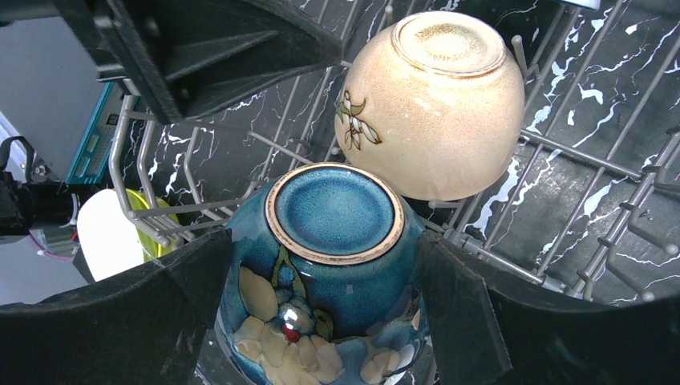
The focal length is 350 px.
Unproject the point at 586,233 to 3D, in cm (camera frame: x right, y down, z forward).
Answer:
(18.6, 2.8, 26.1)

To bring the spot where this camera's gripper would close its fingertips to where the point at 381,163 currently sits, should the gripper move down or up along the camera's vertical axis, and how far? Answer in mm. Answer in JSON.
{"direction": "up", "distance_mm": 35}

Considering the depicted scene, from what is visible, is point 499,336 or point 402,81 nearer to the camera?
point 499,336

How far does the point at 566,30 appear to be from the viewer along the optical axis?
0.252 meters

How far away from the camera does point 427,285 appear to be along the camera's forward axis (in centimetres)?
13.1

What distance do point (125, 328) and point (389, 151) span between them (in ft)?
0.462

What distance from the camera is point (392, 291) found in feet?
0.452

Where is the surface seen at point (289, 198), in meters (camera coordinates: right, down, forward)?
(-0.022, 0.001, 0.152)

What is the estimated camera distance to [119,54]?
0.115m

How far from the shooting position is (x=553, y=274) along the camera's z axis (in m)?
0.271

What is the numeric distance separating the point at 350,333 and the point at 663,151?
243 millimetres

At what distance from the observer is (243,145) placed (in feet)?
1.223

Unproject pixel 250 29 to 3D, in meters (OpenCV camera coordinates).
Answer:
(-0.035, -0.065, 0.136)

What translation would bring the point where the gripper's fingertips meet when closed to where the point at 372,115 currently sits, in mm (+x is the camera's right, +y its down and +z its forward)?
(24, -59, 32)

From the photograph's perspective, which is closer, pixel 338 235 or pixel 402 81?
pixel 338 235

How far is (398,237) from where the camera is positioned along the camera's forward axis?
5.68 inches

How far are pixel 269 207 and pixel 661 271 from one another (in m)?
0.282

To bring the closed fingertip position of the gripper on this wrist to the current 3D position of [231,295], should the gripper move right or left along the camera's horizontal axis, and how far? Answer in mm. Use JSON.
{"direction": "left", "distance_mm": 37}

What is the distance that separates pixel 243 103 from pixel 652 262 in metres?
0.379

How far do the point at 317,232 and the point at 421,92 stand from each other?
3.37 inches

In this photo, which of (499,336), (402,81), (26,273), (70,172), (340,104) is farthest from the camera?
(26,273)

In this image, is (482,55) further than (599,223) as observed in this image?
No

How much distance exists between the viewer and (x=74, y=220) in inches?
18.26

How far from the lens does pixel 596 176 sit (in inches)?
10.02

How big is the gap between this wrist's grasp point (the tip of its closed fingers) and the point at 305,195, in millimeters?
21

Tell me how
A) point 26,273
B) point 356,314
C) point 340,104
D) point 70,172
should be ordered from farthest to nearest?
point 26,273
point 70,172
point 340,104
point 356,314

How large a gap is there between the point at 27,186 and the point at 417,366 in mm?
499
